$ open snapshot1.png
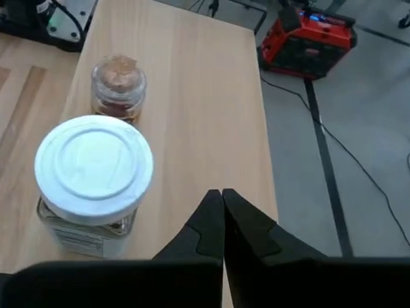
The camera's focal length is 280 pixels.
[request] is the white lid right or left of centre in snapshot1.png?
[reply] left
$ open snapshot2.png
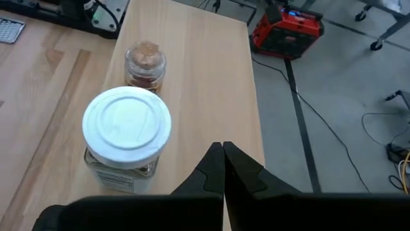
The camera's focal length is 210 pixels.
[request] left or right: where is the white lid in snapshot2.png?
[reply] left
